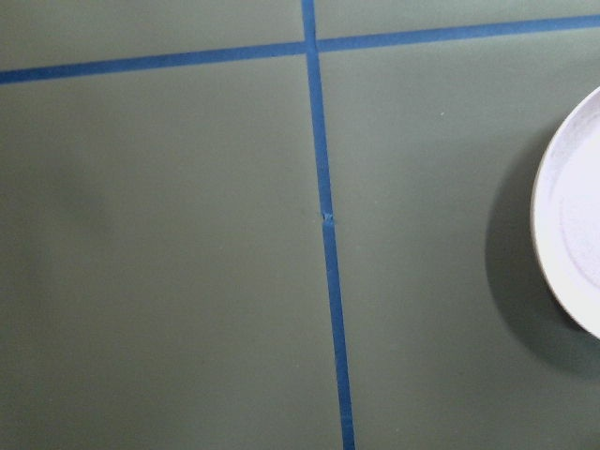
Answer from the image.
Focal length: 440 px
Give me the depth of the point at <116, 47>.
It's roughly 33.9 centimeters from the lens.

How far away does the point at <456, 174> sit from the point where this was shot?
Roughly 35.2 centimeters.

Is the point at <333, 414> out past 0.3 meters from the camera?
Yes

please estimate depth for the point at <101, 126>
The camera is 34.3 centimeters from the point at <101, 126>.

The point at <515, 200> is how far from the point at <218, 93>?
I'd say 25.3 centimeters.

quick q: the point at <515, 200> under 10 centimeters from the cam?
No

